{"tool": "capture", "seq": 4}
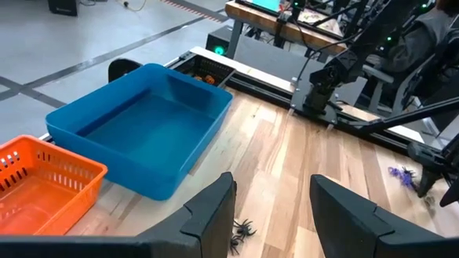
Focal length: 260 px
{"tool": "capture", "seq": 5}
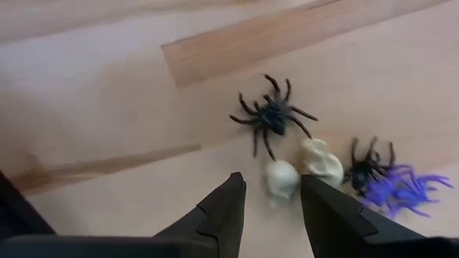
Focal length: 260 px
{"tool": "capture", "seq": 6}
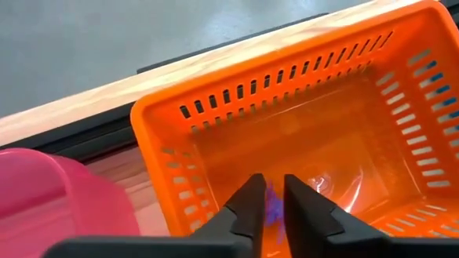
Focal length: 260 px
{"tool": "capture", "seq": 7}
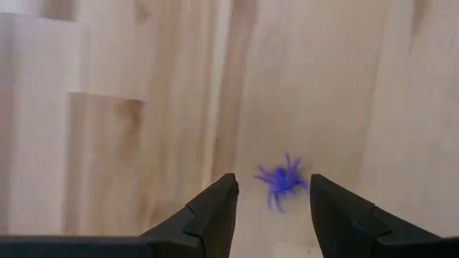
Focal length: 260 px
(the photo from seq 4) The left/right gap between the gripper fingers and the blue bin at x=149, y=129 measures eight inches to the left.
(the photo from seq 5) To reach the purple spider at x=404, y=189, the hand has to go right.
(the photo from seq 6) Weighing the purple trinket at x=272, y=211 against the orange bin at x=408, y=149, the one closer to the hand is the purple trinket.
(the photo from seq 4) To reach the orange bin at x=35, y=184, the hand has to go left.
